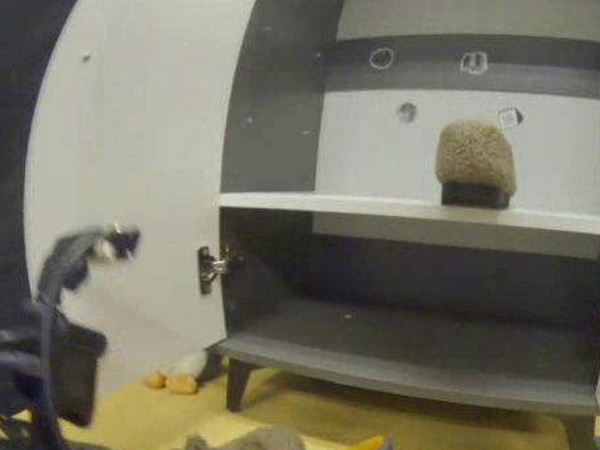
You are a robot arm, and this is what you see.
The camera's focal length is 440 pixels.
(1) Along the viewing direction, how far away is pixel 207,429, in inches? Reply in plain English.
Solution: From the viewpoint of this photo, pixel 207,429 is 19.8 inches away.
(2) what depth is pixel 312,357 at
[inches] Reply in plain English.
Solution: The z-distance from the camera to pixel 312,357 is 18.4 inches.
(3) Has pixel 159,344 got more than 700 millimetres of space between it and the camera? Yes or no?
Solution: no
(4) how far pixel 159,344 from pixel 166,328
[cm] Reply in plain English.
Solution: The vector from pixel 159,344 to pixel 166,328 has a length of 2.2 centimetres.
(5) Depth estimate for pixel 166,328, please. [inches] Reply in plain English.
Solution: In camera coordinates, pixel 166,328 has a depth of 18.2 inches.
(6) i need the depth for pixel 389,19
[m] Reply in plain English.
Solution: From the viewpoint of this photo, pixel 389,19 is 0.692 metres away.
